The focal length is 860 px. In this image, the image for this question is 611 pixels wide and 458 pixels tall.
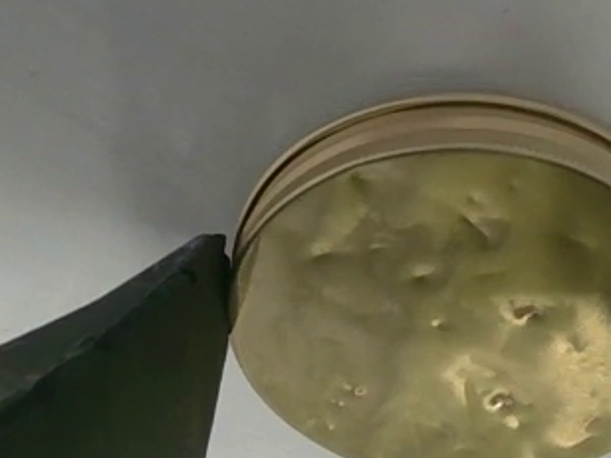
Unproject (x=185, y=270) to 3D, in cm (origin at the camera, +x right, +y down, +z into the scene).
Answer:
(-1.6, 0.6, 12.9)

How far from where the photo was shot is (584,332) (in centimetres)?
14.9

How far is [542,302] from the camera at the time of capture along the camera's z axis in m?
0.146

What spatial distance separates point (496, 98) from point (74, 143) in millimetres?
76

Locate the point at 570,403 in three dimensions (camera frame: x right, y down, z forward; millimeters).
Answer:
(50, 33, 159)

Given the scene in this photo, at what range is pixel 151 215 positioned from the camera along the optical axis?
0.559ft

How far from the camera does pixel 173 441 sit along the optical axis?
0.125 metres

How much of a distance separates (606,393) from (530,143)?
5.4cm

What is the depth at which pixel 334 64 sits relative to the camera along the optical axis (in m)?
0.143

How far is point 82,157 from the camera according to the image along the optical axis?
16.4 centimetres

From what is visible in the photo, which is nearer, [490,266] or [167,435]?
[167,435]

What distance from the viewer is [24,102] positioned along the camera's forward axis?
0.159 metres

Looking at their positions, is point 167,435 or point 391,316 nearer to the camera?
point 167,435

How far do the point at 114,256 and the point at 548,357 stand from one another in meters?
0.086

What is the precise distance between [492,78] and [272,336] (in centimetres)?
6.3

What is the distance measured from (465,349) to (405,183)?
3.6 centimetres

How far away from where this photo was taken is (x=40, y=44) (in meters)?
0.151

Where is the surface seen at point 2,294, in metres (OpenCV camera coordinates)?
(-0.059, 0.013, 0.190)

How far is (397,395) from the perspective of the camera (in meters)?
0.165

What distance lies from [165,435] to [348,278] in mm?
43
